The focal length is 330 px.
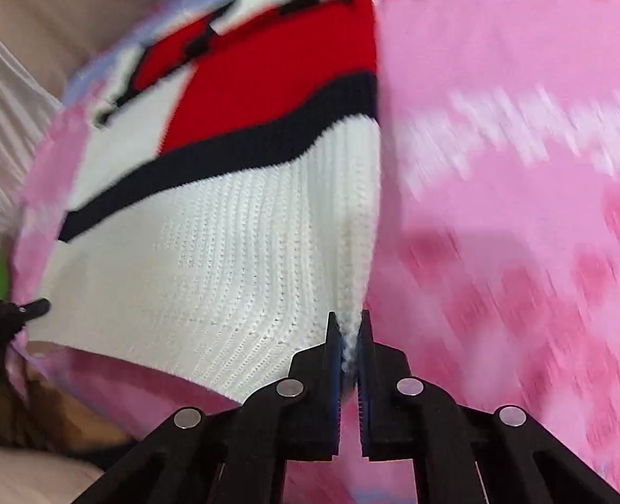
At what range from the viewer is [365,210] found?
0.15 m

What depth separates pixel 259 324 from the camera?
16.7 cm

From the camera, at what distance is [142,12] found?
1.987 ft

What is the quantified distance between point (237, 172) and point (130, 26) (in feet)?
2.69

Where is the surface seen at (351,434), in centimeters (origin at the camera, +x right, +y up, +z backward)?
(2.1, -10.2, -16.4)

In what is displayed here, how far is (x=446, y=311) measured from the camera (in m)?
0.17

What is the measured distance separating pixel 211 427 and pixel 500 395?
0.494ft

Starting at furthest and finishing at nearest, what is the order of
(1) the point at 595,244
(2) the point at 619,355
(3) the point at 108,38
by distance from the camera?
1. (3) the point at 108,38
2. (1) the point at 595,244
3. (2) the point at 619,355

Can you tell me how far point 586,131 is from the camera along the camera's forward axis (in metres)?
0.16

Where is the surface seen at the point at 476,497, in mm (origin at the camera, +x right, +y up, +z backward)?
(28, -44, -41)

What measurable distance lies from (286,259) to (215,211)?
3.05 inches

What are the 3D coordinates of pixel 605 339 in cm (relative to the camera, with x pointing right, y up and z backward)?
(16.6, -5.2, -12.7)

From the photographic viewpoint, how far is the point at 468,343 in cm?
16.3

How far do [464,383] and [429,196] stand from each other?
4.59 inches

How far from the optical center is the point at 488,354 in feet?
0.51

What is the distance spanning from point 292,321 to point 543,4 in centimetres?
36.8

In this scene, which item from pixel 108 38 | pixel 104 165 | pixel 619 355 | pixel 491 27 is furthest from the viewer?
pixel 108 38

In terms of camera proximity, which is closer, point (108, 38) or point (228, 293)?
point (228, 293)

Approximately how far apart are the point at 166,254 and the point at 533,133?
0.28 meters

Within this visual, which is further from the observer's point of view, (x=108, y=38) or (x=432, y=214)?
(x=108, y=38)

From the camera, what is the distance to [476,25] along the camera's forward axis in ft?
0.72

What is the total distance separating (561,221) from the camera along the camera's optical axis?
15.8 centimetres
